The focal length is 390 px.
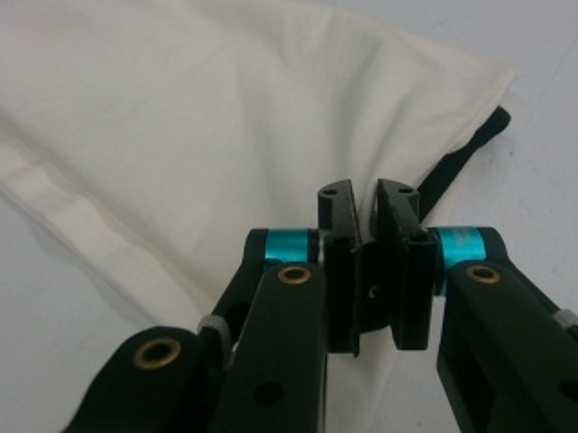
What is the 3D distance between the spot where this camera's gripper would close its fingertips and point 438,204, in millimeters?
67

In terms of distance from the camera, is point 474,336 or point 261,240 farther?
point 261,240

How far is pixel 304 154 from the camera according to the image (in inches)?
7.29

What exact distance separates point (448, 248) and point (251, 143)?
133 millimetres

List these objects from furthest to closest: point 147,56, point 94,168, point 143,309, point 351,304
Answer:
point 147,56 → point 94,168 → point 143,309 → point 351,304

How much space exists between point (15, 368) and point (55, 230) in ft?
0.20

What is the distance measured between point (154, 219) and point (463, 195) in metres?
0.13

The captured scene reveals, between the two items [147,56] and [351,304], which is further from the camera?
[147,56]

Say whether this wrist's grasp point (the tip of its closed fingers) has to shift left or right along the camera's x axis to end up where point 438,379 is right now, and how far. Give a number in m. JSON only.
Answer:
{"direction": "right", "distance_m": 0.029}

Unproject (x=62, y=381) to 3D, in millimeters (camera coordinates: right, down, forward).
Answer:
(-78, 57, 143)

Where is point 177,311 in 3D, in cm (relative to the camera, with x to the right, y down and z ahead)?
(-4.1, 3.5, 15.0)

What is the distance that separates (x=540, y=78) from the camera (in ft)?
0.64

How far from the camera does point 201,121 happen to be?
0.21m

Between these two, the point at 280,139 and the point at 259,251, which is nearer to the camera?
the point at 259,251

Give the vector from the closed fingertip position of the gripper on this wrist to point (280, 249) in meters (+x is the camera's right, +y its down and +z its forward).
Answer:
(-0.021, 0.001, -0.025)

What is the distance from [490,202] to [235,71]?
158 millimetres

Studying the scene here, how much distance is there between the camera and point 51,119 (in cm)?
23.0

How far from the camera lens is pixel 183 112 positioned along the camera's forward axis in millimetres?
216

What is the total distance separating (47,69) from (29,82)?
1.4cm

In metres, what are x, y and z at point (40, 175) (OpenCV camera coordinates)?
(-0.122, -0.020, 0.205)

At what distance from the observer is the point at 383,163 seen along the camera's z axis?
5.55 inches

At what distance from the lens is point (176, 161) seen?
19.6cm

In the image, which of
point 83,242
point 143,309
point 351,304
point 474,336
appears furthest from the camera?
point 83,242

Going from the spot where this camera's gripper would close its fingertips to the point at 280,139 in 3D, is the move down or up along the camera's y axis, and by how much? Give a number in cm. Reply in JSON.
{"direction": "up", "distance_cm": 4.4}

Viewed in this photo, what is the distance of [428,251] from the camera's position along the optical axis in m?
0.08

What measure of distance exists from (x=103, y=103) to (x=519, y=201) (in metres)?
0.22

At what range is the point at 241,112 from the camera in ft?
0.69
